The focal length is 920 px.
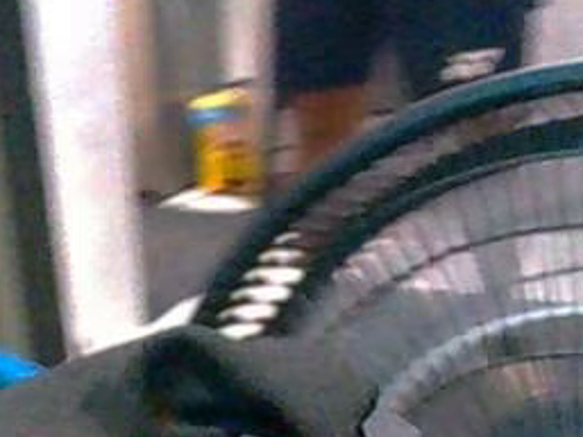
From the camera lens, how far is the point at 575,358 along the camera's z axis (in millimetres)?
247

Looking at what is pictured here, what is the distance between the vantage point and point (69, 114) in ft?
4.044

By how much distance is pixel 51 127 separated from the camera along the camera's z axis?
119.7cm

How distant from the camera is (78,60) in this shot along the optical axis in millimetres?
1252

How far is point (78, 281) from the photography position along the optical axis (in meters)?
1.263

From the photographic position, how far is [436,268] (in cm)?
28.2

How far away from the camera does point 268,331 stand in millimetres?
337

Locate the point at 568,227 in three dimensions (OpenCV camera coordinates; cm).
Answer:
(9.0, 0.4, 31.3)

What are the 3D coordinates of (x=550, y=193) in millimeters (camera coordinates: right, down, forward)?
(85, -8, 317)

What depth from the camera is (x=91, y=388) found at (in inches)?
4.72

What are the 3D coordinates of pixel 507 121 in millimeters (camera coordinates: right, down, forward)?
(71, -32, 321)

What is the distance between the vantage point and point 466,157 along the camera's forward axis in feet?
1.068
